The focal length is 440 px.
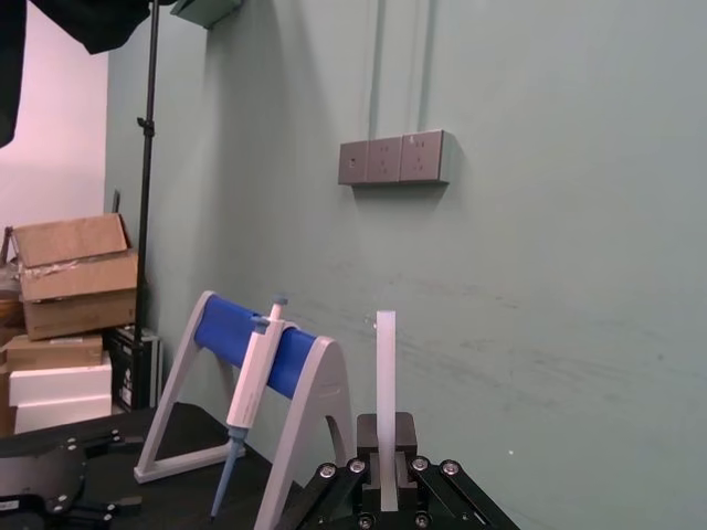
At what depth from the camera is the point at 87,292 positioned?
64.92 inches

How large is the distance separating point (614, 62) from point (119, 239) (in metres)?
1.76

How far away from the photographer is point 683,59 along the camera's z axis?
53.7 cm

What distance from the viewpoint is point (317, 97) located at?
1042 mm

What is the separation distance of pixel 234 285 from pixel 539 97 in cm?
97.2

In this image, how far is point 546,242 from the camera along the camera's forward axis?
654mm

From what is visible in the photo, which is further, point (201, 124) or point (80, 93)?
point (80, 93)

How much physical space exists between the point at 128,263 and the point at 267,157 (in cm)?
92.8

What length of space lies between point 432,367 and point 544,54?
54.7 centimetres

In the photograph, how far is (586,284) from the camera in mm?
613

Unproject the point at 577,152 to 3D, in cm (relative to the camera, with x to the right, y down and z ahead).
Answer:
(31.6, -17.2, 62.3)

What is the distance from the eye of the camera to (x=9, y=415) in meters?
1.50

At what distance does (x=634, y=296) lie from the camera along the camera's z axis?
1.872ft

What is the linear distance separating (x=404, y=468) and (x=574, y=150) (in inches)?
24.14

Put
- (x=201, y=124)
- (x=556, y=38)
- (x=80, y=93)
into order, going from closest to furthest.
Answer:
(x=556, y=38)
(x=201, y=124)
(x=80, y=93)

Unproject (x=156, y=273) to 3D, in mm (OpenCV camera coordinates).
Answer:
(-827, 5, 1778)

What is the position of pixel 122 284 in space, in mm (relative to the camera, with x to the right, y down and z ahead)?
(-941, 49, 1725)

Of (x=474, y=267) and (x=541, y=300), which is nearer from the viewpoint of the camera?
(x=541, y=300)

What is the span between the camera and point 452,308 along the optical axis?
76.9 cm

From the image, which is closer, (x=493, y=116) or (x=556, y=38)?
(x=556, y=38)

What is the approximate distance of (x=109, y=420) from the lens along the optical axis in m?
0.79

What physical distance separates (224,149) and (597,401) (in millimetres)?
1215

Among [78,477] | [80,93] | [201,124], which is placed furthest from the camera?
[80,93]
